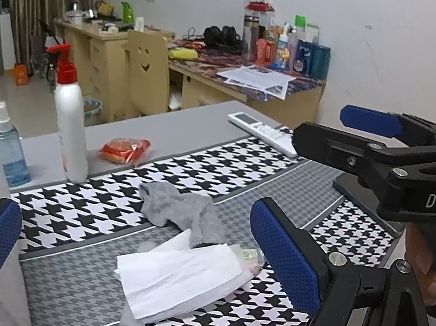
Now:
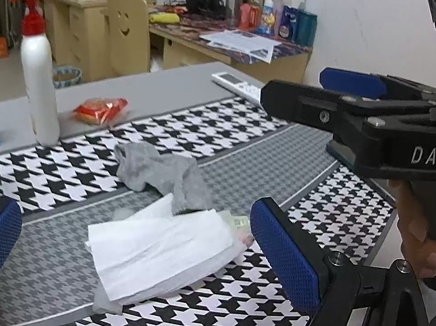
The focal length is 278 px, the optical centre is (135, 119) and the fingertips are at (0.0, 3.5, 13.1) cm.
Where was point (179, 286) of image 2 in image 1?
[194, 308]
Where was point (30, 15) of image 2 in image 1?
[63, 63]
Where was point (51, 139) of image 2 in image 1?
[80, 177]
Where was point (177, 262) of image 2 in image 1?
[193, 288]
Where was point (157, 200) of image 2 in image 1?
[176, 235]
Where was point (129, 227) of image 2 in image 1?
[152, 258]
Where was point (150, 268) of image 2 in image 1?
[170, 292]
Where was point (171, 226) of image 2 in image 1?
[189, 257]
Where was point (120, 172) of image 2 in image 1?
[144, 209]
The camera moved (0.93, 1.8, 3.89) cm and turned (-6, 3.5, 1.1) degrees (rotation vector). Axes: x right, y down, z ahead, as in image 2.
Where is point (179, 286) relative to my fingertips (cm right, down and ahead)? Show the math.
In image 1: (194, 308)
Lens distortion: too large to triangulate
Estimated depth ≈ 18.2 cm
Right of the camera ≈ 3.3 cm
Down from the camera ≈ 12.7 cm
Offset = (right, down, depth) - fingertips = (3.3, 12.7, 18.2) - (0.0, 3.5, 13.1) = (3.3, 9.2, 5.1) cm
Would closing now pinch that exact spot? no
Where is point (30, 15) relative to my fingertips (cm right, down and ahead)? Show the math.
In image 1: (63, 63)
Lens distortion: too large to triangulate
Estimated depth ≈ 29.7 cm
Right of the camera ≈ -12.5 cm
Down from the camera ≈ -12.5 cm
Offset = (right, down, depth) - fingertips = (-12.5, -12.5, 29.7) - (0.0, 3.5, 13.1) = (-12.5, -16.0, 16.6) cm
Would closing now pinch that exact spot? no
